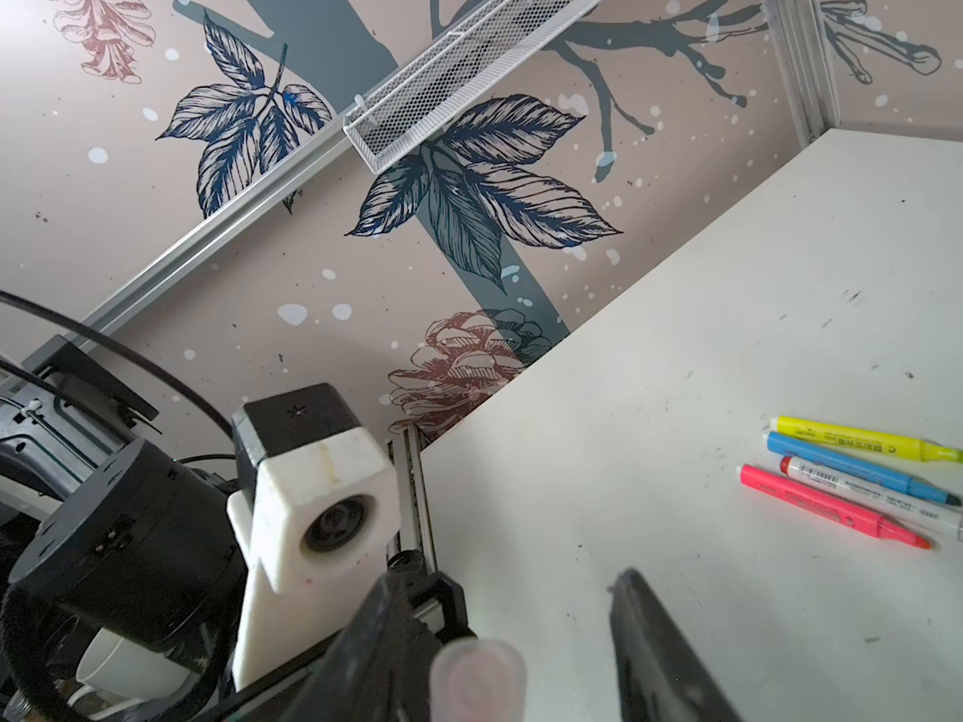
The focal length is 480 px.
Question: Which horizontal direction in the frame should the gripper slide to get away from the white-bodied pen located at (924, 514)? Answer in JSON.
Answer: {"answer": "left"}

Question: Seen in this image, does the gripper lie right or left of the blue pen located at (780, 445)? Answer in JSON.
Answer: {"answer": "left"}

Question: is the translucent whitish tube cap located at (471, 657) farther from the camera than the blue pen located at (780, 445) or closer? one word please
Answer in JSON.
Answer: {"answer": "closer"}

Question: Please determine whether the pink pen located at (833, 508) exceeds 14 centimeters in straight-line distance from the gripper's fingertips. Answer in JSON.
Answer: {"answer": true}

